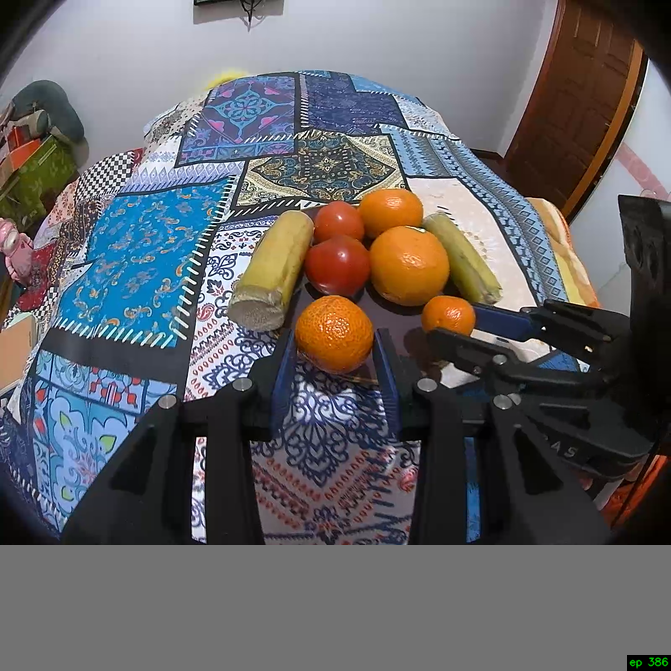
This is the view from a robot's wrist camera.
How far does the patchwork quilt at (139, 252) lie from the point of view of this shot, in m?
0.216 metres
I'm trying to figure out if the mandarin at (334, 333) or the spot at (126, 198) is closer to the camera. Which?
the mandarin at (334, 333)
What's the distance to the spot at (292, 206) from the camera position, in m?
0.273 metres
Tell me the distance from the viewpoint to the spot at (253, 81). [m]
0.414 metres
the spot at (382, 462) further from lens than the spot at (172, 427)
yes
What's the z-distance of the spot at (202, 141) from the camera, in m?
0.355 metres
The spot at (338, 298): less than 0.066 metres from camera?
no
